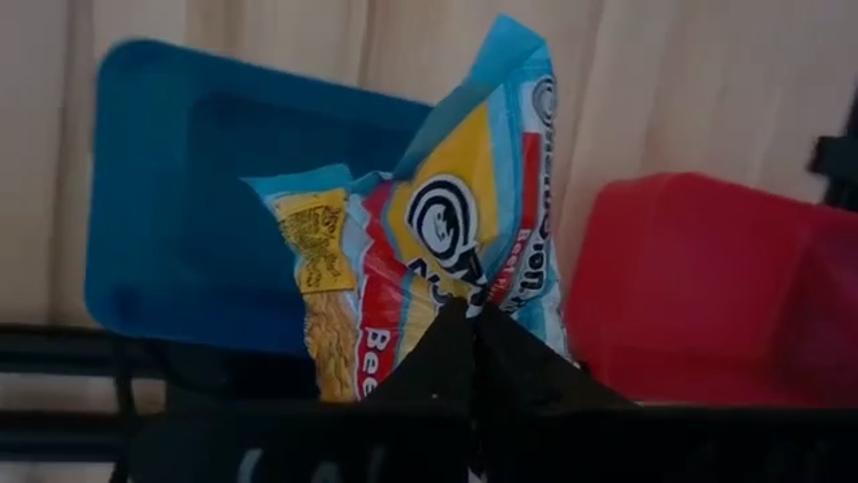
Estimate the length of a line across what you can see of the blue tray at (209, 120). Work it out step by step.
Actual size ≈ 15.1 cm
Edges: (205, 343), (269, 70)
Size in pixels = √((269 - 205)² + (343 - 70)²) = 280 px
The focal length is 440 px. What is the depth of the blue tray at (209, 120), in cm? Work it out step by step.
Depth = focal length · actual size / size in pixels = 440 · 15.1 / 280 = 23.7 cm
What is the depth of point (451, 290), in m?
0.104
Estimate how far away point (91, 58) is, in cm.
22.0
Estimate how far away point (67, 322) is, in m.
0.245
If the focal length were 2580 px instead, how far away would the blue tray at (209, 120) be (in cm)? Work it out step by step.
Depth = focal length · actual size / size in pixels = 2580 · 15.1 / 280 = 139.1 cm
